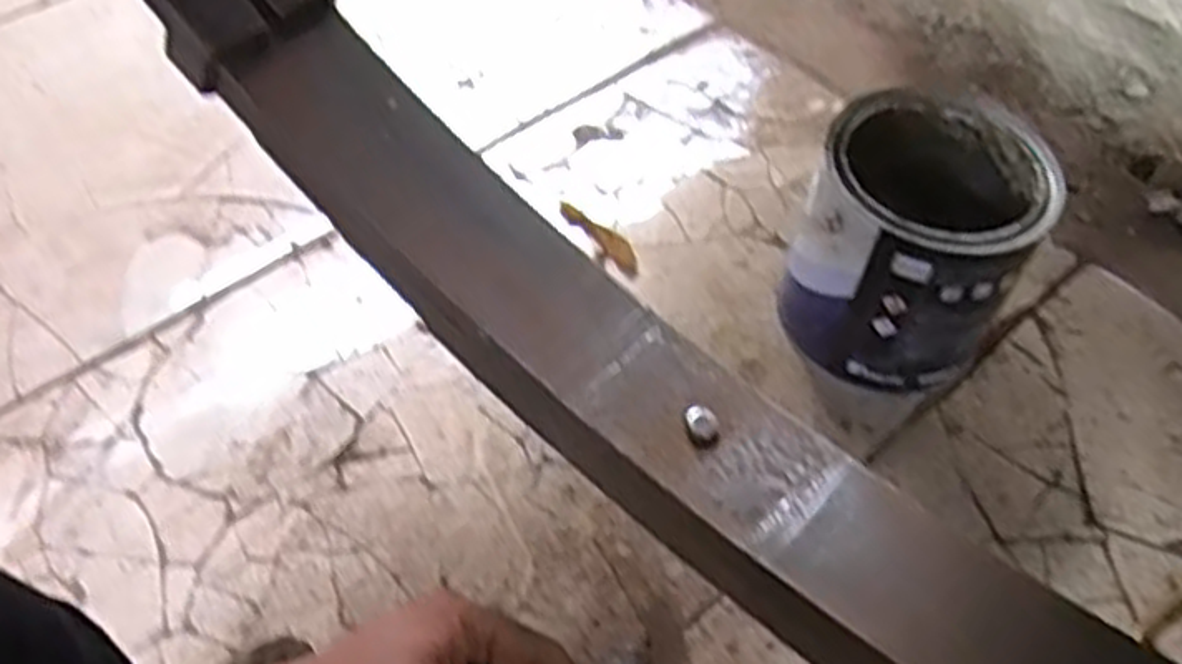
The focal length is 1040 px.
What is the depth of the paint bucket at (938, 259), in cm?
73.8
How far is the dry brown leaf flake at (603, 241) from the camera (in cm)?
84.4
